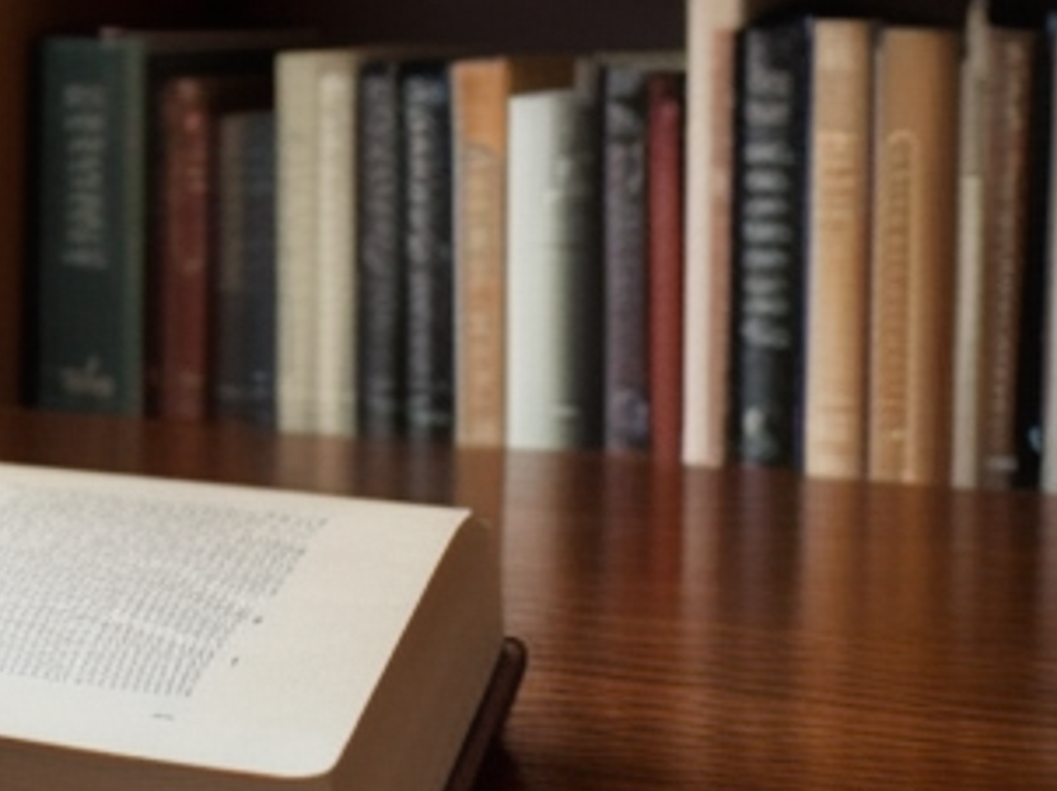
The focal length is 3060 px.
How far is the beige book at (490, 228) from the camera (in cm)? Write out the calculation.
Endpoints: (502, 55), (502, 447)
Real span ~ 23.6 cm
Apparent span = 447 - 55 = 392 px
Depth = focal length * real span / apparent span = 3060 * 23.6 / 392 = 184.2 cm
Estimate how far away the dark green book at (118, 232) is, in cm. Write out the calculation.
Endpoints: (152, 31), (140, 413)
Real span ~ 24.4 cm
Apparent span = sqrt((152 - 140)**2 + (413 - 31)**2) = 382 px
Depth = focal length * real span / apparent span = 3060 * 24.4 / 382 = 195.5 cm
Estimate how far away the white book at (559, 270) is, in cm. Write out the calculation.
Endpoints: (554, 89), (552, 451)
Real span ~ 21.6 cm
Apparent span = sqrt((554 - 552)**2 + (451 - 89)**2) = 362 px
Depth = focal length * real span / apparent span = 3060 * 21.6 / 362 = 182.6 cm
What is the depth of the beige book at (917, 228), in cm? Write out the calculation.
Endpoints: (917, 26), (908, 485)
Real span ~ 26.2 cm
Apparent span = sqrt((917 - 908)**2 + (485 - 26)**2) = 459 px
Depth = focal length * real span / apparent span = 3060 * 26.2 / 459 = 174.7 cm
